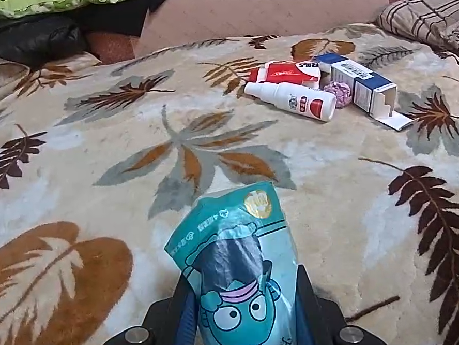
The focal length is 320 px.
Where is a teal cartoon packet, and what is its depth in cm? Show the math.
Position in the image: (233, 248)
Opposite edges: (198, 317), (296, 284)
Size in the image = sqrt((296 - 198)^2 + (317 - 284)^2) = 103 px
Physical size: about 3.3 cm
Depth = focal length * physical size / size in the image = 320 * 3.3 / 103 = 10.3 cm
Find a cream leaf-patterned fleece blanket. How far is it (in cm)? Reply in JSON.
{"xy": [9, 219], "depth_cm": 19.7}
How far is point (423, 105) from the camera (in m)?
0.329
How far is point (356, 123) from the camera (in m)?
0.298
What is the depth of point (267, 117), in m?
0.305
